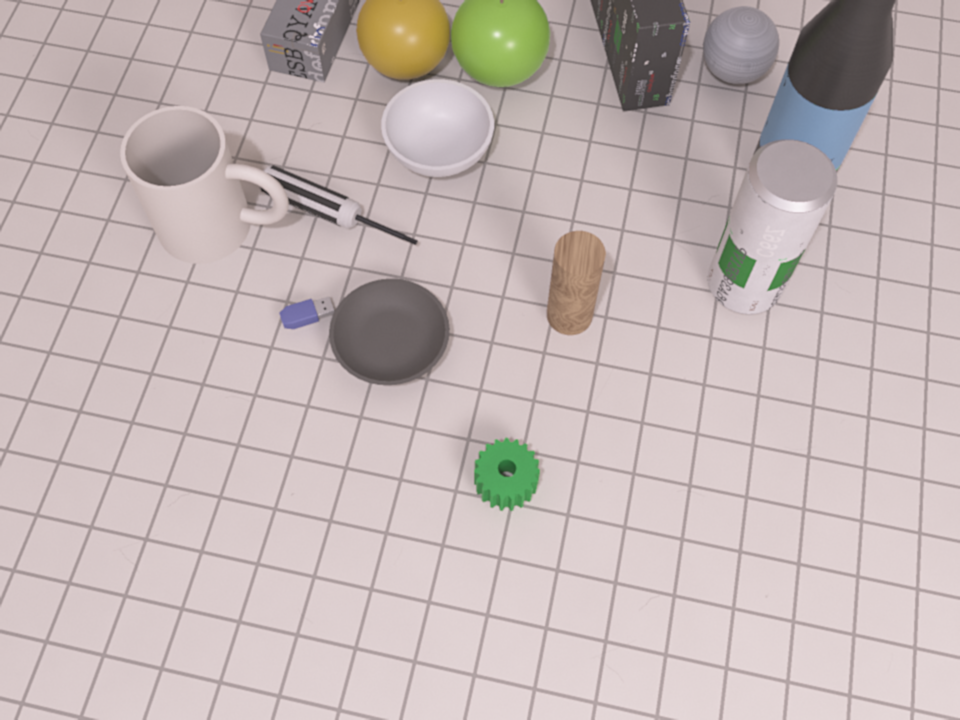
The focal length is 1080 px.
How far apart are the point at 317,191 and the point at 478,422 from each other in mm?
206

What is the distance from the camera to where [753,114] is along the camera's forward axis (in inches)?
32.56

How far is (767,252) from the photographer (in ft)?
2.213

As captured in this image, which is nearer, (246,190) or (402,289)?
(402,289)

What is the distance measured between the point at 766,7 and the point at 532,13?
21.6 cm

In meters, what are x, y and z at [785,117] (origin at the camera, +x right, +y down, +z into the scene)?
(0.203, -0.161, 0.715)

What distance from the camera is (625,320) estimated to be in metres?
0.748

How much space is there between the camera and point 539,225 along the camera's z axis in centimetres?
78.2

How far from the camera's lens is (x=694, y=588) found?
0.666m

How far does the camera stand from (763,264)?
687 mm

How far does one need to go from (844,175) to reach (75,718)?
0.639m

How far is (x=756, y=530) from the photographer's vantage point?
2.238 ft

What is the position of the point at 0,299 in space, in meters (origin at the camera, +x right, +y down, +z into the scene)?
(-0.335, -0.042, 0.753)

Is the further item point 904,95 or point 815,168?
point 904,95

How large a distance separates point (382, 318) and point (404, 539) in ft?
0.515

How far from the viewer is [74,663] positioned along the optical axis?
2.113 feet

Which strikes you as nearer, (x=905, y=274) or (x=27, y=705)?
(x=27, y=705)
